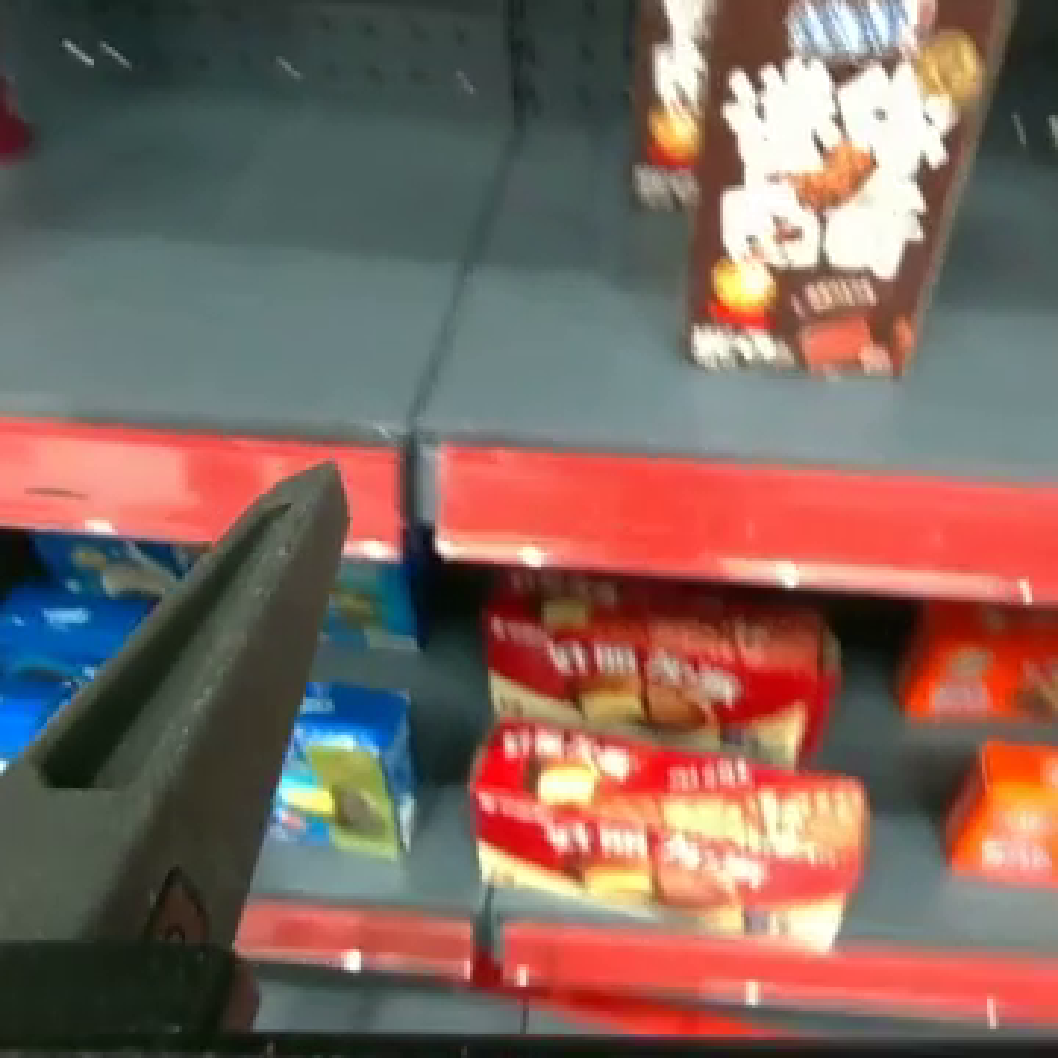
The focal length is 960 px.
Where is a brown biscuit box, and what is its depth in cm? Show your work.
Location: (850, 77)
Opposite edges: (697, 169), (955, 193)
Apparent size = √((955 − 697)² + (193 − 169)²) = 259 px
Actual size ≈ 9.2 cm
Distance = focal length × actual size ÷ apparent size = 960 × 9.2 ÷ 259 = 34.1 cm
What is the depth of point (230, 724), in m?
0.087
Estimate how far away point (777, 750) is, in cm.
71.1
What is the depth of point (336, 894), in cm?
62.9
